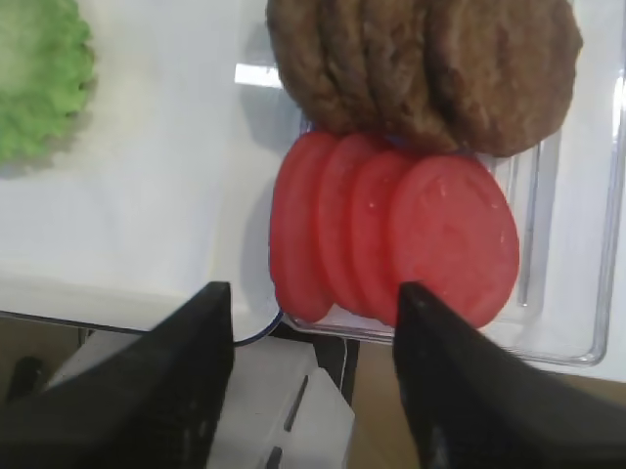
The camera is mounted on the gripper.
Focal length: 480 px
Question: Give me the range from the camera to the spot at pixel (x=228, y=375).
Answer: Approximately 11.7 cm.

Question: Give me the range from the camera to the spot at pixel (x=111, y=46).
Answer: Approximately 25.7 cm.

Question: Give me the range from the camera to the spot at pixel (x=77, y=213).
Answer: Approximately 25.9 cm.

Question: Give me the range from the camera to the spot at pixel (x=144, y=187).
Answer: Approximately 25.6 cm.

